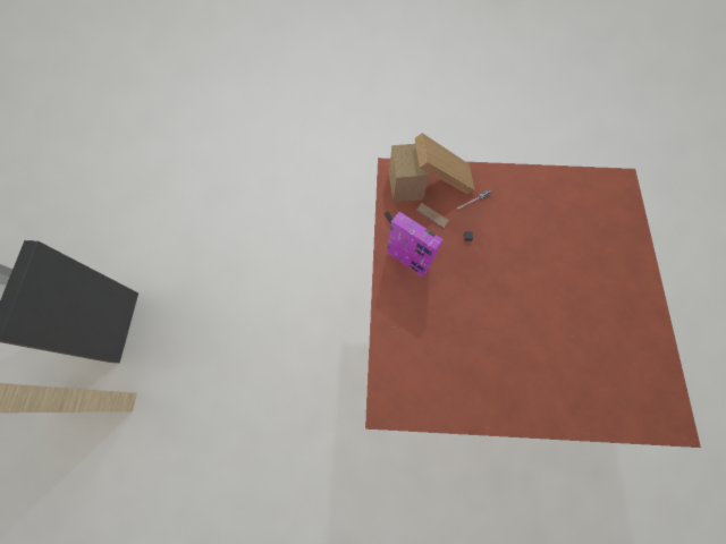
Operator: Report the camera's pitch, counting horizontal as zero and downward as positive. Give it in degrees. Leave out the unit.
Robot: 70
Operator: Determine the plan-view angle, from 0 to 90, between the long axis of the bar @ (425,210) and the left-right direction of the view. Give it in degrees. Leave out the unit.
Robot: 38
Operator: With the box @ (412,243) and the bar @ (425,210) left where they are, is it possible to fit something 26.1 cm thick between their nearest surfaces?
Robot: no
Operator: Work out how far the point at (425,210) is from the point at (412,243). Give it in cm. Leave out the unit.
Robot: 25.1
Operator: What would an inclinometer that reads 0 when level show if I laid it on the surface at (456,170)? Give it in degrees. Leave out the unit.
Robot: 43
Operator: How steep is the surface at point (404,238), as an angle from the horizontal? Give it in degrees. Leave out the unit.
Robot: 90
